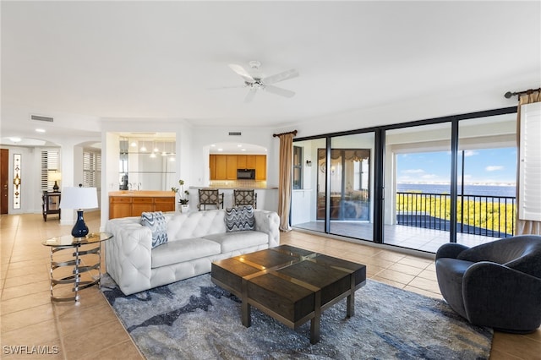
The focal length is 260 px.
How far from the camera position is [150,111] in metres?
5.39

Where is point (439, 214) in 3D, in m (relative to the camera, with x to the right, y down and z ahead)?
(4.23, 0.85, 6.58)

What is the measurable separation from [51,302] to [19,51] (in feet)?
8.77

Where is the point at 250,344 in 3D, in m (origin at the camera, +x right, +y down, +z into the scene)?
(-0.15, 1.26, 2.02)

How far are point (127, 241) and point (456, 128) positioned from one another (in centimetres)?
482

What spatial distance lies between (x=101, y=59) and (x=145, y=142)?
14.7ft

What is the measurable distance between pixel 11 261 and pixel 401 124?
6.57 meters

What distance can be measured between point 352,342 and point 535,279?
5.14 ft

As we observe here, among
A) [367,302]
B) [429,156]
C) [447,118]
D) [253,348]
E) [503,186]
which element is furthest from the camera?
[429,156]

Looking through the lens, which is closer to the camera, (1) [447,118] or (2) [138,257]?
(2) [138,257]

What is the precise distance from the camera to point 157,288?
117 inches

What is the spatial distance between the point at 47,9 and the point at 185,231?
272cm

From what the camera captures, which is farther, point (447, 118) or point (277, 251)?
point (447, 118)

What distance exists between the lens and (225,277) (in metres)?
2.50

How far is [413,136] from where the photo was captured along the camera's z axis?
6531 millimetres

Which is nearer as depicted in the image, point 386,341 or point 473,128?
point 386,341

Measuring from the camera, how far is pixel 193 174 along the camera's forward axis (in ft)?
22.9

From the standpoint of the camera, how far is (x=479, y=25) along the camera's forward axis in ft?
7.58

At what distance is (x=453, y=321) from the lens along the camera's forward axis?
93.7 inches

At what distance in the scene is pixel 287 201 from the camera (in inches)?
255

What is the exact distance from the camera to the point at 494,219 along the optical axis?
224 inches

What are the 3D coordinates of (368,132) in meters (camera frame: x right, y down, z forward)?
(1.91, -0.94, 5.17)

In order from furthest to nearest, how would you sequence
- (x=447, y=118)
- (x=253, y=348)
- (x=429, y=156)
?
(x=429, y=156)
(x=447, y=118)
(x=253, y=348)
